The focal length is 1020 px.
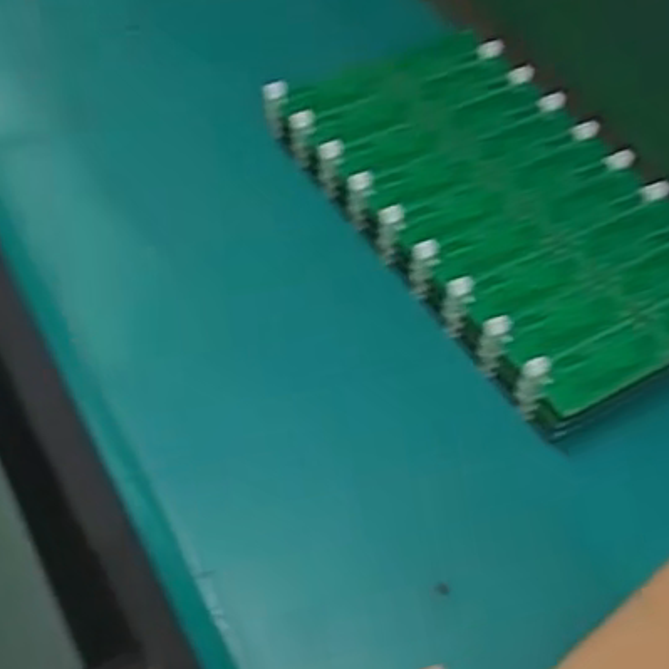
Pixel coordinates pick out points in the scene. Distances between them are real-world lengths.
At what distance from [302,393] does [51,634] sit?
0.28 metres

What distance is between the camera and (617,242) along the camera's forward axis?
493 mm

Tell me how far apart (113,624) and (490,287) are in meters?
0.39

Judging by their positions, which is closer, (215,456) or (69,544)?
(215,456)

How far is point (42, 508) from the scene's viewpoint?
0.74 meters

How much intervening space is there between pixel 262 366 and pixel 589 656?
275mm

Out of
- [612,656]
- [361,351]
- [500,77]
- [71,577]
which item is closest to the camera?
[612,656]

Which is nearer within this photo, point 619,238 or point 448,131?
point 619,238

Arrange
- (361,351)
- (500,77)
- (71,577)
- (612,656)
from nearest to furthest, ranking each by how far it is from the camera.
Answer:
(612,656) < (361,351) < (500,77) < (71,577)

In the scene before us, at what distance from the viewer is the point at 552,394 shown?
433 mm

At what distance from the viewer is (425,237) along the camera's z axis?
49.2cm

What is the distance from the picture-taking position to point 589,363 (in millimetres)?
443

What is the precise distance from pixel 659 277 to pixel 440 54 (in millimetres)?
195

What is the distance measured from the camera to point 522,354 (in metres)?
0.45

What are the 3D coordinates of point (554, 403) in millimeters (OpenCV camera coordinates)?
(94, 29, 431)

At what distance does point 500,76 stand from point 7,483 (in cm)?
45.6

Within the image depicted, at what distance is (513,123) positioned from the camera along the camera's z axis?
55.3 cm

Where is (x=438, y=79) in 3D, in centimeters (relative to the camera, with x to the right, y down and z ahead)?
(5.8, -14.0, 57.4)

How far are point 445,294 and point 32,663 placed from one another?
383mm

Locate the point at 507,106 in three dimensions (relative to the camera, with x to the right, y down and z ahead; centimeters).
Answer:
(9.4, -12.3, 56.2)

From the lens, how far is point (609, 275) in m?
0.48

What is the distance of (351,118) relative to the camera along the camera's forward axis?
1.812 feet
